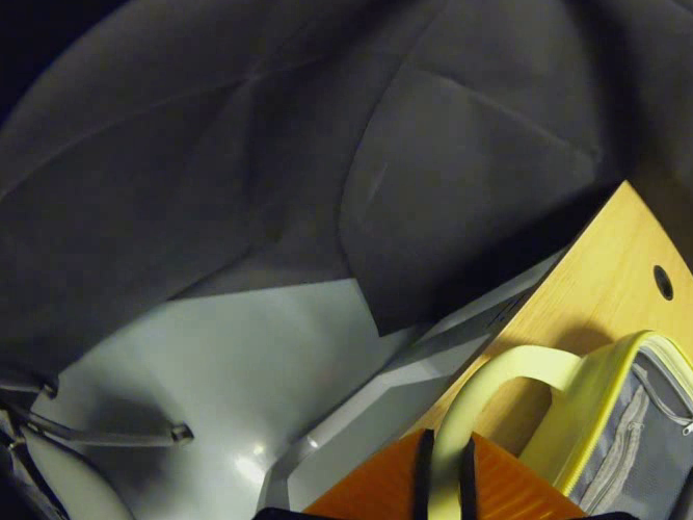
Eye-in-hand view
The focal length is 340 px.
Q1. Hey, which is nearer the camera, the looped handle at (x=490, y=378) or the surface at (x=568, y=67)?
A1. the looped handle at (x=490, y=378)

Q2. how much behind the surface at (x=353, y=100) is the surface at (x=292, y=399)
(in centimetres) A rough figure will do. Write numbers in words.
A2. forty-one centimetres

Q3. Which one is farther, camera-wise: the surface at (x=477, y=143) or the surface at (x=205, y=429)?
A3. the surface at (x=205, y=429)

